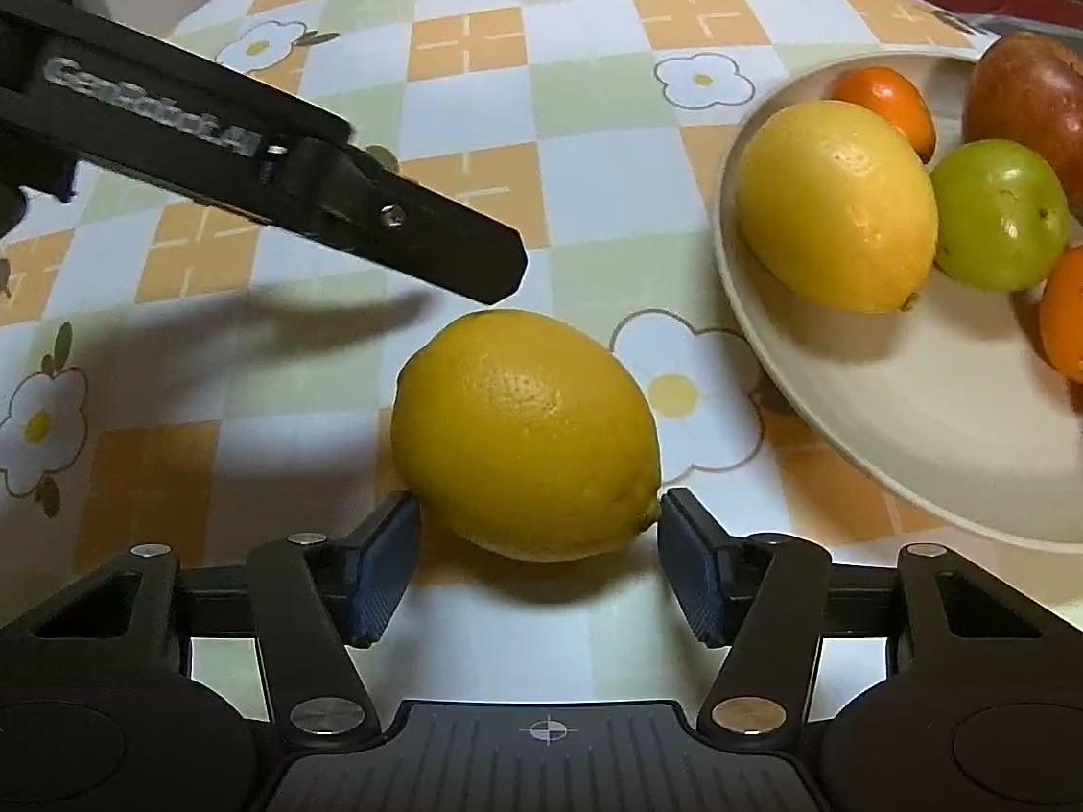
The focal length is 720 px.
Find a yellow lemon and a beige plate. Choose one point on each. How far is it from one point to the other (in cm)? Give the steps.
Yellow lemon: at (522, 431), depth: about 13.1 cm
Beige plate: at (937, 396), depth: about 18.1 cm
Offset in the image plane: about 11.6 cm
Depth offset = 18.1 - 13.1 = 5.0 cm
Straight-line distance = sqrt(offset in the image plane^2 + depth offset^2) = sqrt(11.6^2 + 5.0^2) = 12.6 cm
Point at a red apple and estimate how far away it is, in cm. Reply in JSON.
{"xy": [1033, 93], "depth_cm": 17.6}
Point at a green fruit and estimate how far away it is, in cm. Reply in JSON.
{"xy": [1001, 202], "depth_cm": 16.7}
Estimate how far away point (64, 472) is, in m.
0.211
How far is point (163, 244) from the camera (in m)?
0.268
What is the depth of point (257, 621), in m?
0.072
